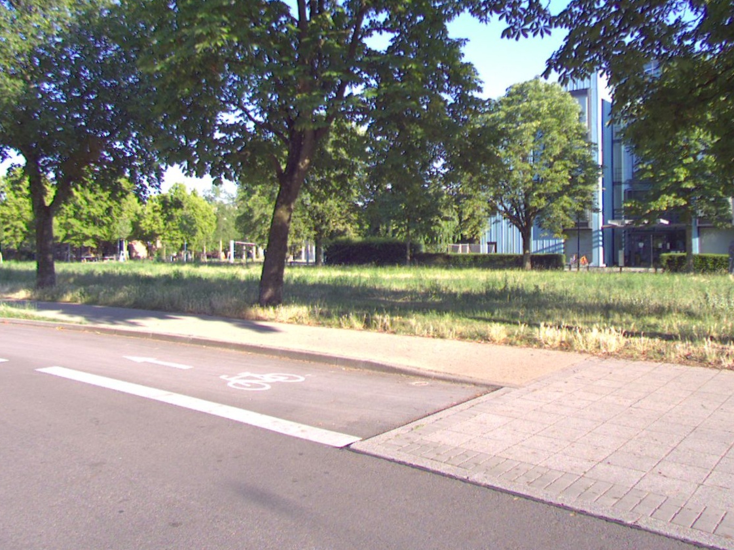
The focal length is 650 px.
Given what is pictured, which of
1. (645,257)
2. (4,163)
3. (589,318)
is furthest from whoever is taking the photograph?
(645,257)

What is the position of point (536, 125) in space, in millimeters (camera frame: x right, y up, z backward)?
(8645, 7440, -32669)

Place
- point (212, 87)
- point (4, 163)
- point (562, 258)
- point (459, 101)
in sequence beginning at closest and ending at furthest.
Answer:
point (459, 101) < point (212, 87) < point (4, 163) < point (562, 258)

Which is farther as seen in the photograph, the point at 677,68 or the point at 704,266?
the point at 704,266

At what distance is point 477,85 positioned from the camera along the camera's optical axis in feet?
39.0

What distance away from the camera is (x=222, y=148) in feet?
41.9

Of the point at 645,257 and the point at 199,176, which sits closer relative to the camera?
the point at 199,176

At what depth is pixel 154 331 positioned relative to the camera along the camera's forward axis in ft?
34.8

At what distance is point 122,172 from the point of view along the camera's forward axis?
18461 mm

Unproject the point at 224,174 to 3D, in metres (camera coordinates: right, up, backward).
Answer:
(-2.88, 1.98, -13.21)

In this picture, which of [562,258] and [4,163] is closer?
[4,163]

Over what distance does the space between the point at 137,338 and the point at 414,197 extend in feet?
20.3

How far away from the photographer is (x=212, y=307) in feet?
44.6

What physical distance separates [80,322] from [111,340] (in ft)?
6.24

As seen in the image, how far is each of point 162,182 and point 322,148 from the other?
22.1ft

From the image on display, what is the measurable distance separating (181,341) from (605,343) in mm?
5998

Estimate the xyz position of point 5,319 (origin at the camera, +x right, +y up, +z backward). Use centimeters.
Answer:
(-724, -85, -1333)

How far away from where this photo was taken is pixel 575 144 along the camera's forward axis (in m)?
33.2

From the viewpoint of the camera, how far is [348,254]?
53.3 m

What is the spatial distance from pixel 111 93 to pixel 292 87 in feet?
30.0

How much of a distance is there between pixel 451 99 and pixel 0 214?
3126 inches

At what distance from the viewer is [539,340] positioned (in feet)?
28.9

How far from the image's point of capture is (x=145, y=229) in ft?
257
